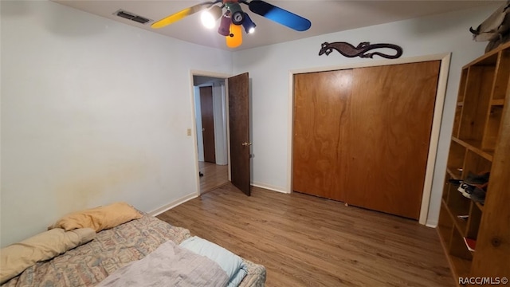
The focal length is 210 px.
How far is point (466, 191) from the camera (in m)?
1.58
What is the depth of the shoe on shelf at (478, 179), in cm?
155.4
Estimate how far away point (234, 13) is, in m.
1.35
